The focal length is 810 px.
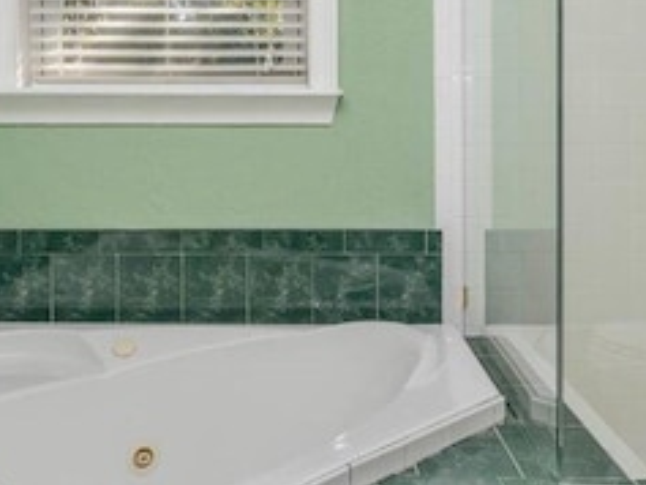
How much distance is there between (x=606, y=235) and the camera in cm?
174

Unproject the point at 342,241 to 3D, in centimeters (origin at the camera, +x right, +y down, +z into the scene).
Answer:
(5, -1, 229)

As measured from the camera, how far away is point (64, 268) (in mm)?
2294

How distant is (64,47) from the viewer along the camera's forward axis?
2.24 metres

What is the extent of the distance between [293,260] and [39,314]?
0.73 metres

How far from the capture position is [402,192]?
7.49 feet

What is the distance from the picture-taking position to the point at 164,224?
228 centimetres

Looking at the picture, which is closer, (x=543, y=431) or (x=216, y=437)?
(x=543, y=431)

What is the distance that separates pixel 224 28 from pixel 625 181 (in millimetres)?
1141

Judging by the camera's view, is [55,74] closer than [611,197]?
No

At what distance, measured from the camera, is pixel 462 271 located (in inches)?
90.7

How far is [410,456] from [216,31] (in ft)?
4.15

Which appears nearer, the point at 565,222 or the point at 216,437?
the point at 565,222

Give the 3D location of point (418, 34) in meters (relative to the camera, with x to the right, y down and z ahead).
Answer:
(0.27, -0.59, 2.19)

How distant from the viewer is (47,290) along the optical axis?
7.56ft

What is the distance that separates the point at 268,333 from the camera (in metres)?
2.23

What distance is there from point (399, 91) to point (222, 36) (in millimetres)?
523

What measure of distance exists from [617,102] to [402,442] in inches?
32.5

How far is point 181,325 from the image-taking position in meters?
2.29

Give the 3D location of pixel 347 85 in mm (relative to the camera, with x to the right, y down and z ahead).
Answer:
(68, -445, 2221)

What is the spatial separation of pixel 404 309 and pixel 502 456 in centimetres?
75
